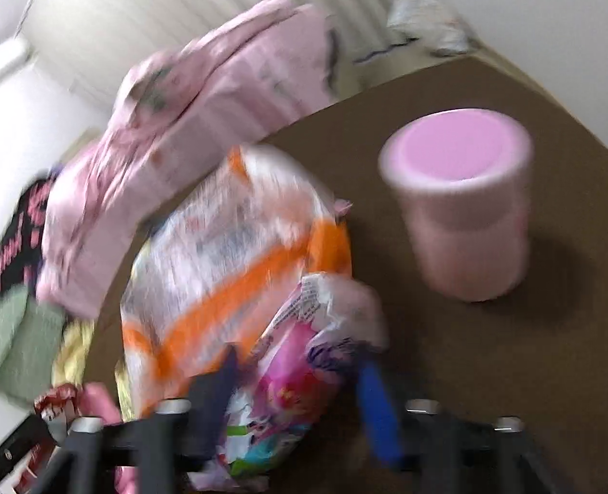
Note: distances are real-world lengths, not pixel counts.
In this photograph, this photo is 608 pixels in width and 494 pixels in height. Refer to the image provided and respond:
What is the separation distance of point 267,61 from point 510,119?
47.4cm

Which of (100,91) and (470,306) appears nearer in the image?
(470,306)

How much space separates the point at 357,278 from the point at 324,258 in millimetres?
46

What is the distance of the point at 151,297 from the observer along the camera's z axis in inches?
5.57

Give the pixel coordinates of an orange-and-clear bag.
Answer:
(224, 280)

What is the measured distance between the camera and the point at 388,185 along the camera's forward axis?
0.189m

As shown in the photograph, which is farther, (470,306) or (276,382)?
(470,306)

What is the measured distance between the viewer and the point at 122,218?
60.9cm

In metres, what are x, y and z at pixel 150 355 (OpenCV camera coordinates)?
(-0.068, 0.047, 0.113)

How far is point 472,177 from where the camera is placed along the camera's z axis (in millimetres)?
74

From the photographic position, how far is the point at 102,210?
0.604 m

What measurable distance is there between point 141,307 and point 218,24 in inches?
91.03

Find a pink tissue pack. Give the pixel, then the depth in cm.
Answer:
(291,385), 9.2 cm

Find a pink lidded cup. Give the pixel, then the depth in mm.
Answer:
(465,203), 77 mm

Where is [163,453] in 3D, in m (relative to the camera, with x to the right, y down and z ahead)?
(-0.032, 0.047, 0.050)

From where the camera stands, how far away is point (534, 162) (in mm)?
136

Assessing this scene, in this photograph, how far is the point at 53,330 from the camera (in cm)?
119.6

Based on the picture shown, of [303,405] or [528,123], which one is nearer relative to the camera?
[303,405]

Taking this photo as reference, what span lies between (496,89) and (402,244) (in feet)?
0.618

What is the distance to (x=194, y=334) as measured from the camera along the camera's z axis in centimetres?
12.4
